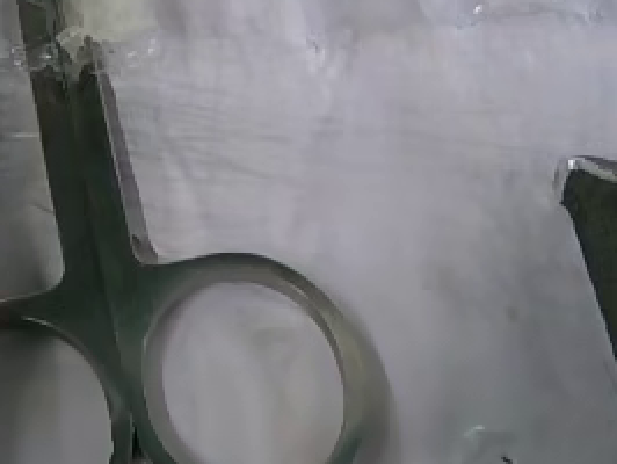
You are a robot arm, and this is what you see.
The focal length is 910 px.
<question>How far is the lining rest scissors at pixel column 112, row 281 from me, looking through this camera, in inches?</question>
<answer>3.8 inches</answer>
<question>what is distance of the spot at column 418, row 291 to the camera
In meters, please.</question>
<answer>0.102 meters</answer>
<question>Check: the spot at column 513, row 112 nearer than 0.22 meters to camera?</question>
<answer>yes</answer>
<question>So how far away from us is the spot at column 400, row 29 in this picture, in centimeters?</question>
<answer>11.9 centimeters</answer>
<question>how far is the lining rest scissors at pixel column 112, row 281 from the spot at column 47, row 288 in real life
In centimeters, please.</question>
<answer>0.7 centimeters</answer>
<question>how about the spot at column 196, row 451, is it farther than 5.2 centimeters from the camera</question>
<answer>yes</answer>
